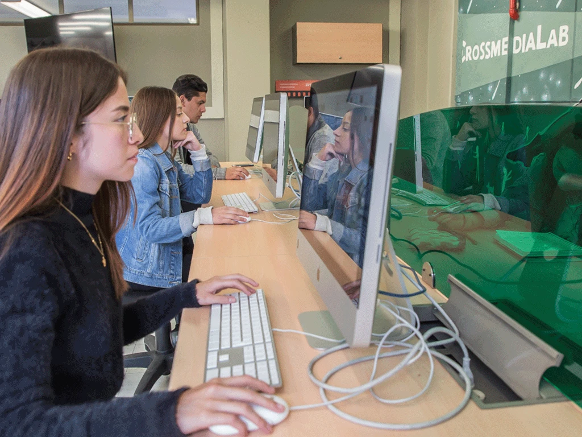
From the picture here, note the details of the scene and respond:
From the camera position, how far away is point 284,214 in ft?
6.87

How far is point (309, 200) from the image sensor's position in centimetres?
116

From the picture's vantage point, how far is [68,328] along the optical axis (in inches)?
31.3

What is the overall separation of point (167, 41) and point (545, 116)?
4577 millimetres

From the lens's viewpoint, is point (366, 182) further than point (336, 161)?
No

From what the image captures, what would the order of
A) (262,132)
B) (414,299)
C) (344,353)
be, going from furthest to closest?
1. (262,132)
2. (414,299)
3. (344,353)

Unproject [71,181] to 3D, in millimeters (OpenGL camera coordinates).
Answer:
(-397, 67, -897)

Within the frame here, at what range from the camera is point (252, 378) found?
0.74 metres

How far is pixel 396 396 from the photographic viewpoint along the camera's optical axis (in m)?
0.77

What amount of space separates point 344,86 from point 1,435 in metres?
0.73

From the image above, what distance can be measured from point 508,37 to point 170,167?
2.63 meters

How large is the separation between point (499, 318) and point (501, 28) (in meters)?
3.18

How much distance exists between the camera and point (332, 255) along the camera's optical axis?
0.92 meters

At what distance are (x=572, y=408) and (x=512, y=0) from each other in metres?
3.22

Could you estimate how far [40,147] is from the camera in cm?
78

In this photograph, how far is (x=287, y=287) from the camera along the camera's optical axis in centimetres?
125

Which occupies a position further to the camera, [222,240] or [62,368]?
[222,240]

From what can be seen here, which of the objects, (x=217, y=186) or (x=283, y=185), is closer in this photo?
(x=283, y=185)

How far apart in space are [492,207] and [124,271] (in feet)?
4.45

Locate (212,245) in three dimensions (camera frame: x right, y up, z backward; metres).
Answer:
(-0.27, -0.09, -1.67)

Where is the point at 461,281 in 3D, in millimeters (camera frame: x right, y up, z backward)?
(356, -131, -1038)

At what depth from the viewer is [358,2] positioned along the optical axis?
5055 mm

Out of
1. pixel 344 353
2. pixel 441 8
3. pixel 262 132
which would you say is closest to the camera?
pixel 344 353
